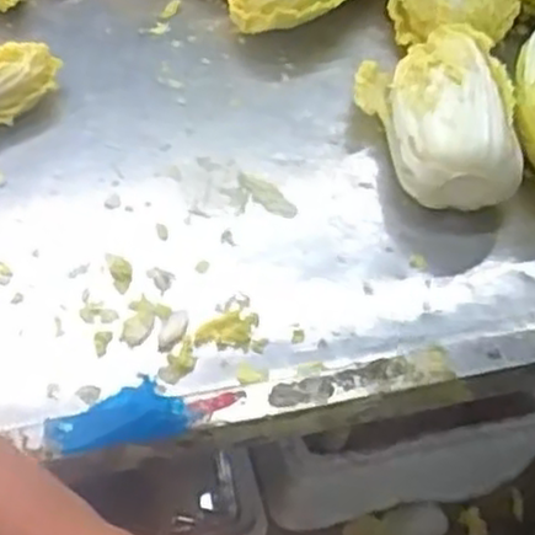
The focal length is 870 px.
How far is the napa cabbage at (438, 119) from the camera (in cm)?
58.8
